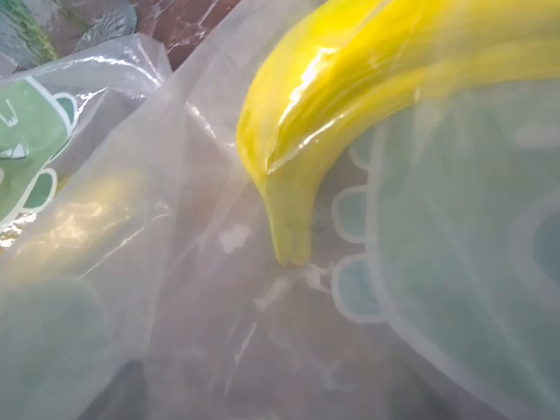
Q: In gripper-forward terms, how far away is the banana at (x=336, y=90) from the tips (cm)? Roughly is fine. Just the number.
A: 7
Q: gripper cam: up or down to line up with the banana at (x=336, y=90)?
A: up
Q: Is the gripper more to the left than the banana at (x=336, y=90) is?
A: yes
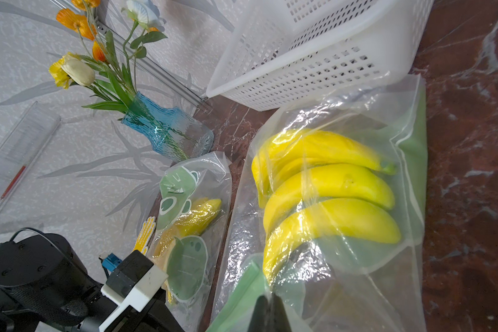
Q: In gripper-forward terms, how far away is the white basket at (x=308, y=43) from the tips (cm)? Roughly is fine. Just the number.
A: 16
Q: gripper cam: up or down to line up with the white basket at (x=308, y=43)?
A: up
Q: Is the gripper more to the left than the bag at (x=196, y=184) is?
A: no
